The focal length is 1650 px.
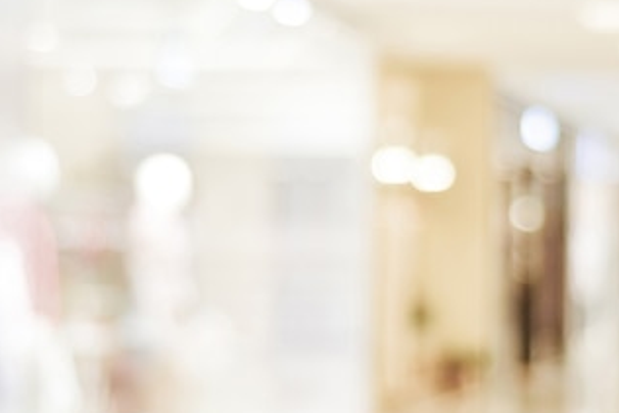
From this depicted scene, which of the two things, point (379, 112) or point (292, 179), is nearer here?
point (292, 179)

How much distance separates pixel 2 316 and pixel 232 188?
2.81 m

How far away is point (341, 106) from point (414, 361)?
420 centimetres

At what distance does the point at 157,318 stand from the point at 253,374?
1684 mm

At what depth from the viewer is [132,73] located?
31.0 ft

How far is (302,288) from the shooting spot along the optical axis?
40.7 ft

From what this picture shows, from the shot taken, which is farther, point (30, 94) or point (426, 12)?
point (426, 12)

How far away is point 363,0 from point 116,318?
418cm

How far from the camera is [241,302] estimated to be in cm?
1103

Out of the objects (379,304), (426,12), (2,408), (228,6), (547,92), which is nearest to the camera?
(2,408)

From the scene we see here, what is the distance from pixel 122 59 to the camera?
30.6 feet

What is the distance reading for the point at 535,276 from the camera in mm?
22148

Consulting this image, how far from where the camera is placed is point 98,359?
907 centimetres

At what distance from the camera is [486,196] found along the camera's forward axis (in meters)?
17.5

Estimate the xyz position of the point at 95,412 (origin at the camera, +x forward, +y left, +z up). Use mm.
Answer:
(8943, 1167, -1118)

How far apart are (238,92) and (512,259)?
34.0ft

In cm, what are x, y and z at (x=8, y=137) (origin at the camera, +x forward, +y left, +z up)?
(824, 149, 34)

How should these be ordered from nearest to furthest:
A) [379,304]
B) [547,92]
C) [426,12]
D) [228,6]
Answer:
[228,6], [426,12], [379,304], [547,92]

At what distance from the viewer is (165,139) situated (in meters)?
9.84

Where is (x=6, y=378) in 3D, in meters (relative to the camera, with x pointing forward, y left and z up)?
(8.18, 1.50, -0.86)

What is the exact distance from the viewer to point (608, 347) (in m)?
26.1

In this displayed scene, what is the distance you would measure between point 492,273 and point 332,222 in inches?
197

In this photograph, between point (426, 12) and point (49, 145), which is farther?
point (426, 12)
